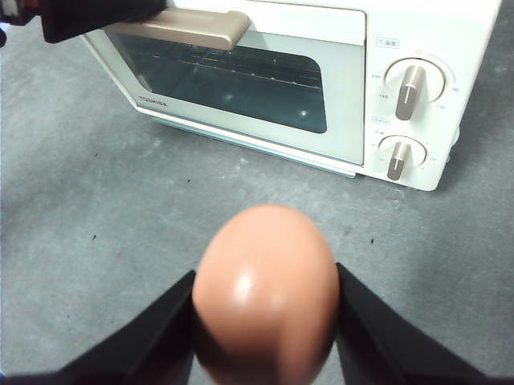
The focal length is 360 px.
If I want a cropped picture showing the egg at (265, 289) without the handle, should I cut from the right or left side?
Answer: left
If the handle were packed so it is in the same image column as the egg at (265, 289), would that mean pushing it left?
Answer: no
